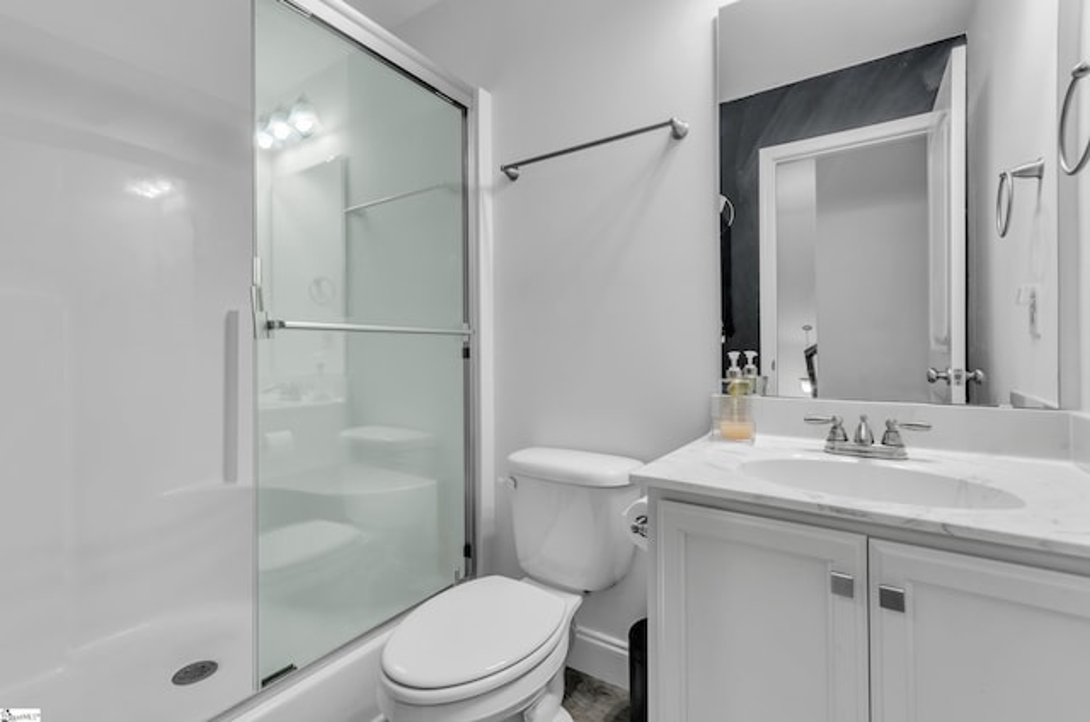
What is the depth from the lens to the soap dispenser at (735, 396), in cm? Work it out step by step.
Edges: (737, 350), (732, 441)
True span parallel to the image plane ≈ 23.7 cm
Apparent span = √((737 - 732)² + (441 - 350)²) = 91 px
Focal length ≈ 490 px
Distance from the camera = focal length × true span / apparent span = 490 × 23.7 / 91 = 127.6 cm
